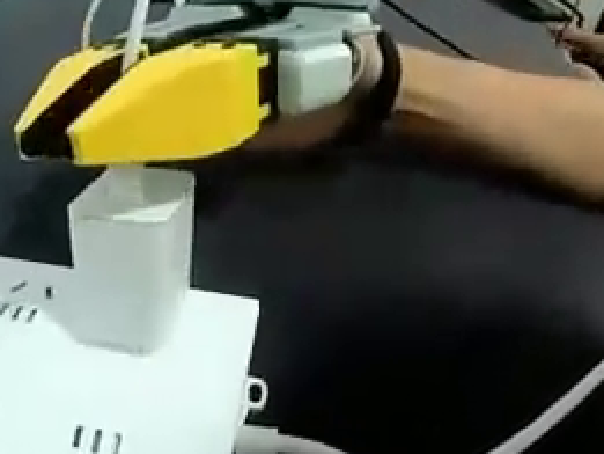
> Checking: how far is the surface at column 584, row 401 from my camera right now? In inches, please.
8.1 in
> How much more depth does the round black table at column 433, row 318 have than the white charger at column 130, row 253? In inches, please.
3.7 in
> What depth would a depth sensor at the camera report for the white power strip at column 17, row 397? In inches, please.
5.1 in
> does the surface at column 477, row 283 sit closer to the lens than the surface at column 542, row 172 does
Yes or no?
yes
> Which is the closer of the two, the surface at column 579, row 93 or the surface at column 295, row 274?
the surface at column 295, row 274
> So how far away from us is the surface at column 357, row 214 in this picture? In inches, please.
10.3 in
